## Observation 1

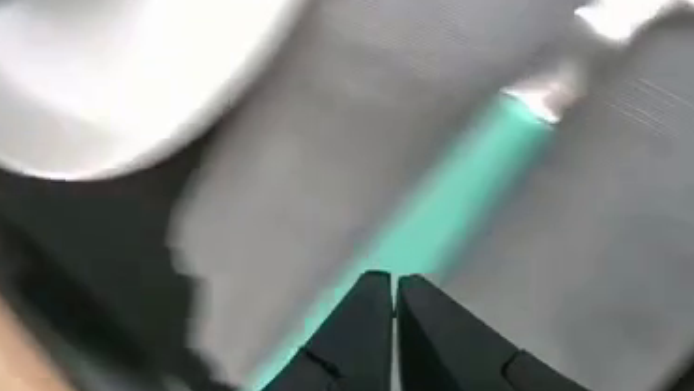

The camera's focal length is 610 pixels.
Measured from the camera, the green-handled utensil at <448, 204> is 13.8 centimeters away.
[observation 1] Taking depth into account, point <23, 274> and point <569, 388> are 24.6 centimeters apart.
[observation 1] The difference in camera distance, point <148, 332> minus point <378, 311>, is 13.5 centimeters.
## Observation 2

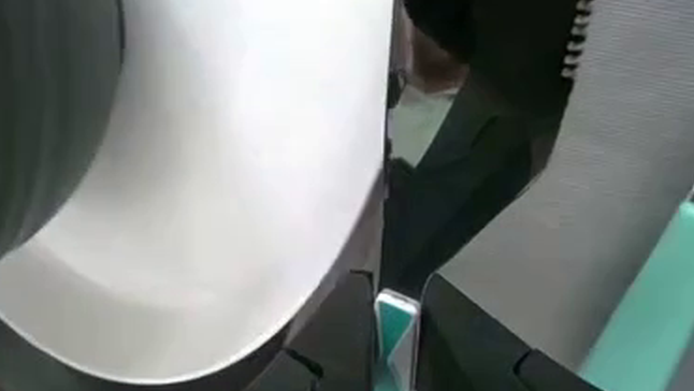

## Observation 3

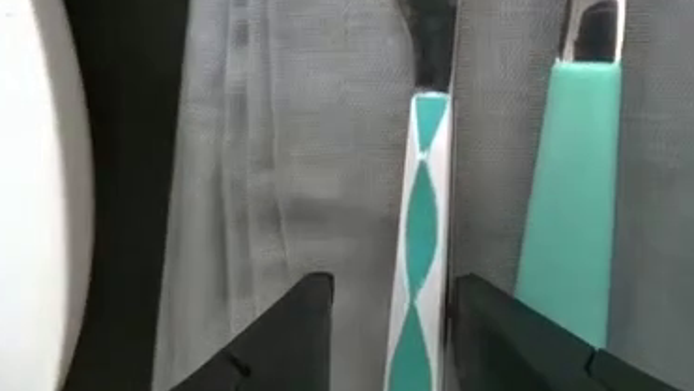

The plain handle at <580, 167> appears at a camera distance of 9.8 centimeters.
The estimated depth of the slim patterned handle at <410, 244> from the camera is 10.7 centimeters.
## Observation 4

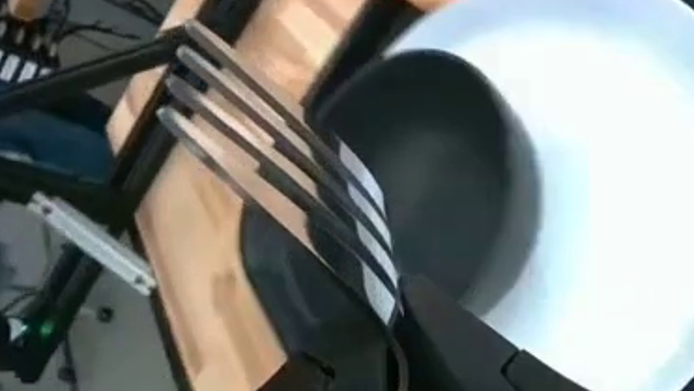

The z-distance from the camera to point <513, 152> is 27.9 centimeters.
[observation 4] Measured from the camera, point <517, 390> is 6.4 centimeters away.
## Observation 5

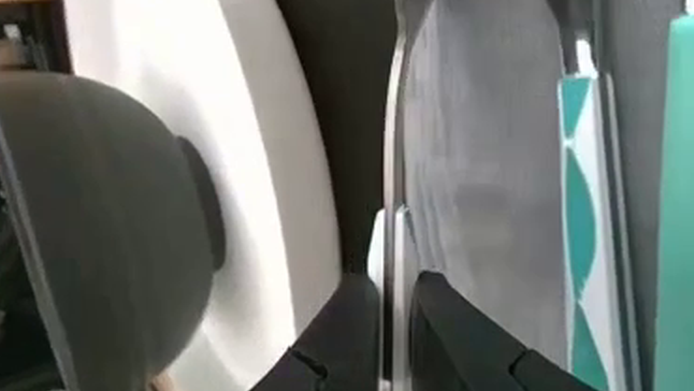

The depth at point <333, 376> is 6.8 centimeters.
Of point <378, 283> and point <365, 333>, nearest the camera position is point <365, 333>.
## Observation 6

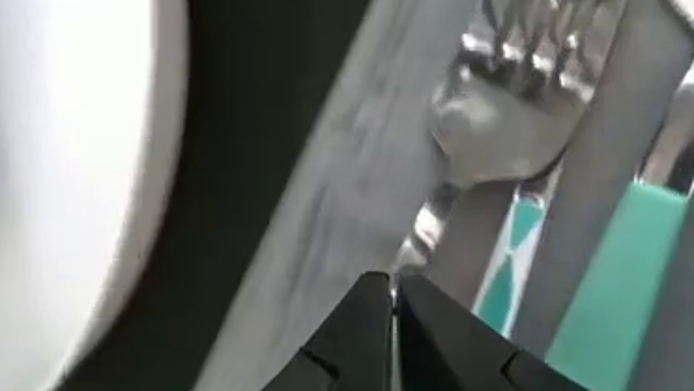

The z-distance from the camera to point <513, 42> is 12.3 centimeters.
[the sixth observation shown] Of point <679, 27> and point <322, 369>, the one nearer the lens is point <322, 369>.
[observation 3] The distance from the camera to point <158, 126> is 12.1 centimeters.
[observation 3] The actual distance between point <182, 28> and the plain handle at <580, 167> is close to 7.6 centimeters.
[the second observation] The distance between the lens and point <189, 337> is 18.6 centimeters.
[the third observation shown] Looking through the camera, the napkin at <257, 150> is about 11.6 centimeters away.
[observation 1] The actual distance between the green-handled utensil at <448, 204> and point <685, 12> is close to 5.9 centimeters.
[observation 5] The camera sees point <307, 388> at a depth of 6.6 centimeters.
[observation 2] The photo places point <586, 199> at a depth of 11.9 centimeters.
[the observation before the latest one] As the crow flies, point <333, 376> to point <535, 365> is 2.3 centimeters.
